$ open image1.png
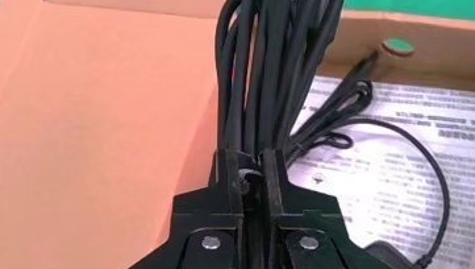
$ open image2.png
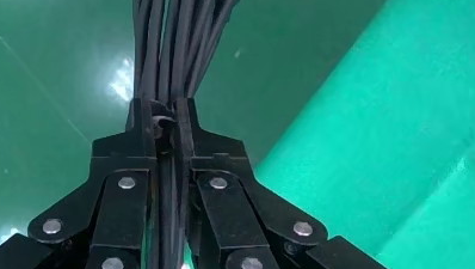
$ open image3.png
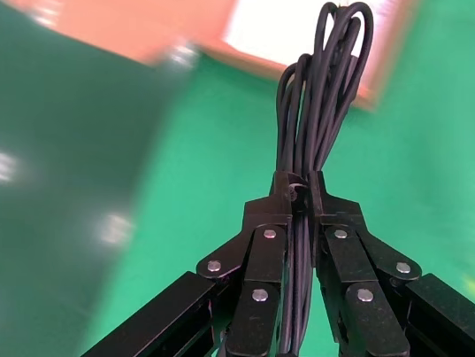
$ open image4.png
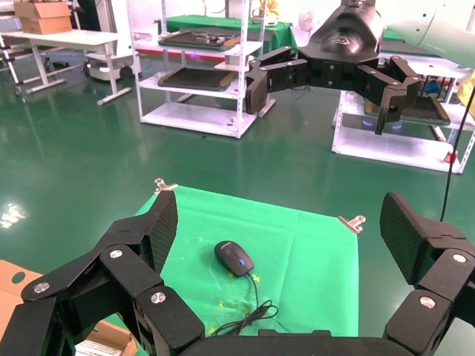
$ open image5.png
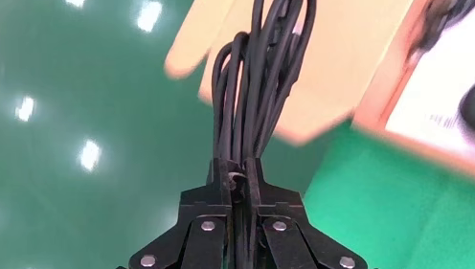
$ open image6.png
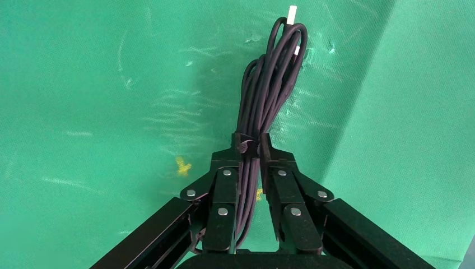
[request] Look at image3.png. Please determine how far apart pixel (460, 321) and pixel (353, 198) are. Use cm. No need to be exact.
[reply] 26 cm.
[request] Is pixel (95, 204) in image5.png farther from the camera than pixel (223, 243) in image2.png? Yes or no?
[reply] Yes.
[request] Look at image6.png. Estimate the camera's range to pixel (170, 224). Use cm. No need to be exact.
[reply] 9 cm.
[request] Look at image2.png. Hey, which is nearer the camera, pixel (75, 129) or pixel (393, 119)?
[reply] Pixel (393, 119).
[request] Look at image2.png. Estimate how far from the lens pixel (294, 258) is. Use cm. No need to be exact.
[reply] 11 cm.
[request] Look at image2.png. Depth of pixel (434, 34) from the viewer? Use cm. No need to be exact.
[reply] 43 cm.
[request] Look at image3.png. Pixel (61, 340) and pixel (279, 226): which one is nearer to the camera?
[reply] Pixel (279, 226).
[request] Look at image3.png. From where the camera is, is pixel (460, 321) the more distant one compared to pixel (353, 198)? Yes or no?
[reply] No.
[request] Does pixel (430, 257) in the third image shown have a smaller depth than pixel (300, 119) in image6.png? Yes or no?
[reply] No.
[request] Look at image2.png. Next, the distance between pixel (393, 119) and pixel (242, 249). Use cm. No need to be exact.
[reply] 36 cm.
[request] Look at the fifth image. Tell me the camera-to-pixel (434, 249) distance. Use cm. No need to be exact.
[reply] 35 cm.
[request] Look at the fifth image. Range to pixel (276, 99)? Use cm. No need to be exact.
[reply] 17 cm.
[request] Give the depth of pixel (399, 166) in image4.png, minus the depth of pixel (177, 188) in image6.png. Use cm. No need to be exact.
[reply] 203 cm.
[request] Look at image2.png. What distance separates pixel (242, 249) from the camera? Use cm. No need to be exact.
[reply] 10 cm.
